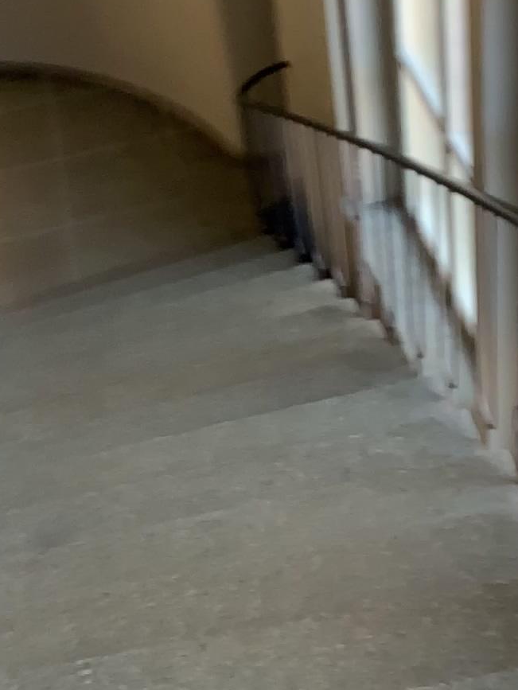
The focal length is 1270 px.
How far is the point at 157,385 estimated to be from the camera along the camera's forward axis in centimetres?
486

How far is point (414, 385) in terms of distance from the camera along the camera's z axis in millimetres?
4420

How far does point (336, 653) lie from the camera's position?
9.40 ft

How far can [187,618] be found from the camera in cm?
313

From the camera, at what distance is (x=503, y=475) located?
3.63m

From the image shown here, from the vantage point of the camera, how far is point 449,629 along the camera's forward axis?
2.90m

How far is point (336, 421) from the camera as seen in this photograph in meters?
4.25

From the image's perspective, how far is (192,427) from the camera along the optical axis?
4.40 metres
